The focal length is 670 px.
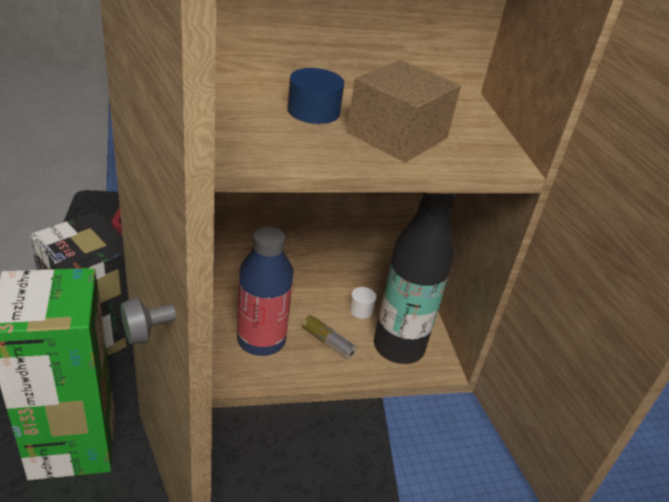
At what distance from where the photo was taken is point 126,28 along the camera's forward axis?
1.151 feet

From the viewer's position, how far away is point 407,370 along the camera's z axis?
28.50 inches

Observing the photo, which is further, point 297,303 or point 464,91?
point 297,303

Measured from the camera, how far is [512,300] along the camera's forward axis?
24.97 inches

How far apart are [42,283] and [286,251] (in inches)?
11.97

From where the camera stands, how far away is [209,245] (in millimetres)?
338

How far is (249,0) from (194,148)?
1.078 feet

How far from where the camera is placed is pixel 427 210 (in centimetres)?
62.4

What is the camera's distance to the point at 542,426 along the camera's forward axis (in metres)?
0.612

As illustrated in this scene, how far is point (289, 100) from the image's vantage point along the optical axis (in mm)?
587

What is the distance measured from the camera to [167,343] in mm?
433

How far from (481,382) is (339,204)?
243 mm

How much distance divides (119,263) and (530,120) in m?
0.404

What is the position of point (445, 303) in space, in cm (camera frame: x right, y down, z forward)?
(13.0, 6.1, 78.0)

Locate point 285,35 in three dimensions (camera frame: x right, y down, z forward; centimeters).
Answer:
(-4.5, -19.5, 60.4)

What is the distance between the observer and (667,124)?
1.449 feet

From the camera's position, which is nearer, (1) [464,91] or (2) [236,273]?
(1) [464,91]

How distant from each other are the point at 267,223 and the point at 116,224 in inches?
7.30

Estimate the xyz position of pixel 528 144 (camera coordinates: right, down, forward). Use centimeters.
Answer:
(16.9, -9.3, 58.5)

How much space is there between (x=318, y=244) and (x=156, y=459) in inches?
11.52
